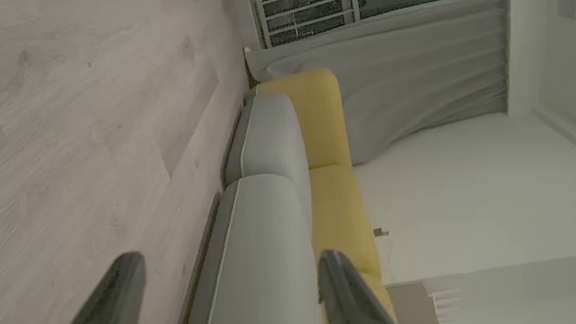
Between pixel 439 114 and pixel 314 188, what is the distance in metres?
1.586

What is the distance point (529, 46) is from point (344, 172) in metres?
1.929

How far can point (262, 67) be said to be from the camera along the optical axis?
3.406 m

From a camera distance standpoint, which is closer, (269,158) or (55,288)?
(55,288)

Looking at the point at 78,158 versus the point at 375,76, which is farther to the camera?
the point at 375,76

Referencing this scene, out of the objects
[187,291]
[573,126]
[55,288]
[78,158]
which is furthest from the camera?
[573,126]

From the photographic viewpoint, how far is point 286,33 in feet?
12.440

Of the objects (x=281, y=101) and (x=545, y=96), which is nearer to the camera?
(x=281, y=101)

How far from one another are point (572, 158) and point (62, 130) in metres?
3.267

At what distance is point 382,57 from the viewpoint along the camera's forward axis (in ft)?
11.733

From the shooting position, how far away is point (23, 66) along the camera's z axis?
0.779m

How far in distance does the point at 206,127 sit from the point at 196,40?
46.1 cm

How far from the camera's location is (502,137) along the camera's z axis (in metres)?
3.563

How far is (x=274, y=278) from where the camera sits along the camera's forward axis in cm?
123.5

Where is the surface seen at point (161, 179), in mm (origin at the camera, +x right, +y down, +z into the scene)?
(-383, 53, 1300)

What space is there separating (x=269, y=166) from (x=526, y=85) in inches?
110.15

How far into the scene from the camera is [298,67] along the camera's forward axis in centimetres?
345.1

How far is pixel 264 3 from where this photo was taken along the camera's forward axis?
3685mm

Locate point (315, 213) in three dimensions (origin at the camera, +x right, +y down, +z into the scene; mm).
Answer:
(149, 289, 2486)

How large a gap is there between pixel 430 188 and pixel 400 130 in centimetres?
75.0

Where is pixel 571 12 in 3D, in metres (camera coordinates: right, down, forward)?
(1.996, -1.051, 3.380)

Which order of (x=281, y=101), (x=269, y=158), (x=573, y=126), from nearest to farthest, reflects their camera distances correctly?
1. (x=269, y=158)
2. (x=281, y=101)
3. (x=573, y=126)

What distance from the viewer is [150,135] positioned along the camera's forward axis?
1296 millimetres
